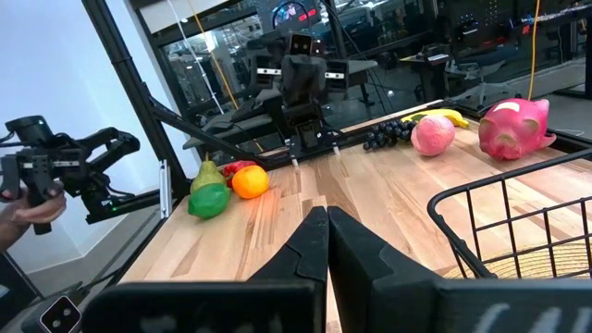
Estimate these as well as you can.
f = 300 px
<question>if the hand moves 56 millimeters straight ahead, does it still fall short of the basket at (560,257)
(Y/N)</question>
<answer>Y</answer>
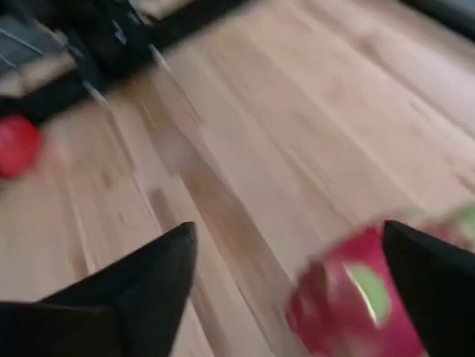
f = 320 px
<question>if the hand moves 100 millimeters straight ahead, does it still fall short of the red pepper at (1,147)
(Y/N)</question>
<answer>Y</answer>
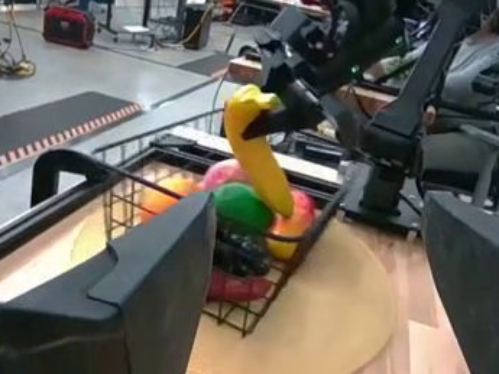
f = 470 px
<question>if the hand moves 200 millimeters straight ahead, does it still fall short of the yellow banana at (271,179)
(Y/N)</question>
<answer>Y</answer>
